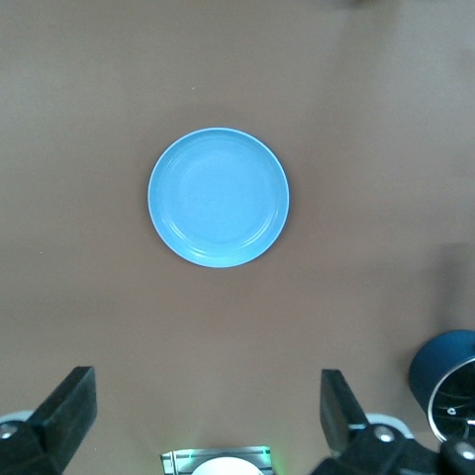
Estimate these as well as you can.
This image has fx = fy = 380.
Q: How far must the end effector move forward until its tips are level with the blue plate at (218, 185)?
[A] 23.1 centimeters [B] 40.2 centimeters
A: [B] 40.2 centimeters
